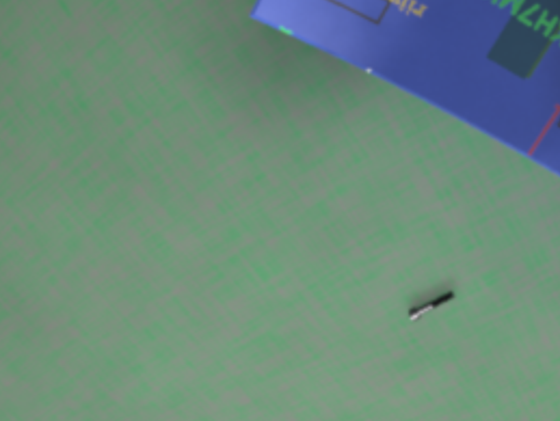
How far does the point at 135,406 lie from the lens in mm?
247

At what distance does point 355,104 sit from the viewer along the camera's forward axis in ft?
0.600

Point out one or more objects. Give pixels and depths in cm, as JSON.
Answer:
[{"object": "bolt", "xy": [429, 305], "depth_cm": 20.6}]

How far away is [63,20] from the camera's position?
181mm

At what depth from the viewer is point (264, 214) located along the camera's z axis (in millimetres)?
202

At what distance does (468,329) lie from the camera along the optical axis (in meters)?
0.213

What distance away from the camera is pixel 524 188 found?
0.615 feet

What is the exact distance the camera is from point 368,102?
18.2 centimetres

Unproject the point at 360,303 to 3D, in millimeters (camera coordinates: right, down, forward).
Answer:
(28, 33, 213)

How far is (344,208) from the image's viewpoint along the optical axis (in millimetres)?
198
